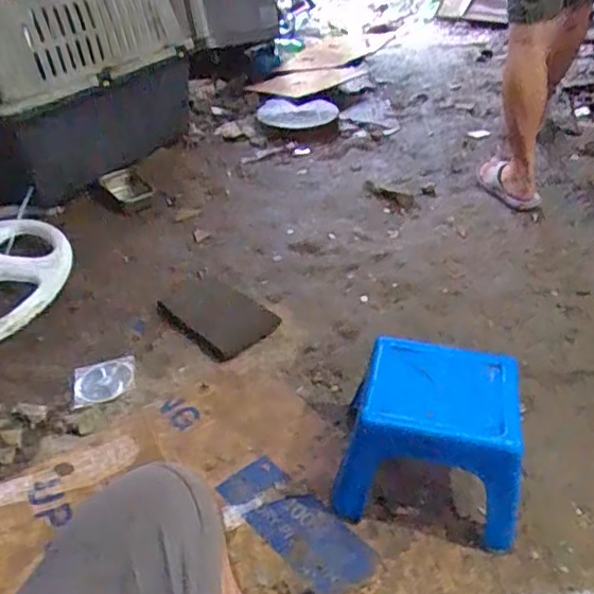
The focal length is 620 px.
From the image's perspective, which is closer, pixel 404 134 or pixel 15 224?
pixel 15 224

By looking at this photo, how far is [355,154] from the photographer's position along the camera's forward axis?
2167mm

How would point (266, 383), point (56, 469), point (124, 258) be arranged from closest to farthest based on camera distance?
point (56, 469)
point (266, 383)
point (124, 258)

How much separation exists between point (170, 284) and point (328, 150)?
0.962 m

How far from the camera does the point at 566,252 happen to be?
166.9cm

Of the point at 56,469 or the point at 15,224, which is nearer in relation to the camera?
the point at 56,469

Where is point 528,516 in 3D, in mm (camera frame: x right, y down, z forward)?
(385, 364, 1032)

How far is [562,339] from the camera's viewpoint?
4.581ft

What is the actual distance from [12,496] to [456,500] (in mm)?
742

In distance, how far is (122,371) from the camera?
4.242 feet

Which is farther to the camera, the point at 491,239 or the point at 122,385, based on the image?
the point at 491,239

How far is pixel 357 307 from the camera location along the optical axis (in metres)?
1.472

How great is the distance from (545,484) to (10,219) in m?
1.406

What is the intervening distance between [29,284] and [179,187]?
0.817 meters

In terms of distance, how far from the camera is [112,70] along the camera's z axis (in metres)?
1.952

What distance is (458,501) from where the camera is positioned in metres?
1.074

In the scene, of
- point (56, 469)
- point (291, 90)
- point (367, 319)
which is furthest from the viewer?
point (291, 90)

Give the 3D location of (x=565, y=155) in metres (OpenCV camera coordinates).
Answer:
(0.889, -0.468, 2.052)

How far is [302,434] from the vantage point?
1.174 meters

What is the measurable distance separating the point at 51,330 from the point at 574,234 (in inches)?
54.37

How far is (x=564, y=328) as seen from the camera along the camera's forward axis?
56.07 inches

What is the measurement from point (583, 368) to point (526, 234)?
50.4cm

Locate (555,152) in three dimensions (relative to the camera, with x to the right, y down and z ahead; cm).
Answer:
(85.6, -48.0, 205.6)
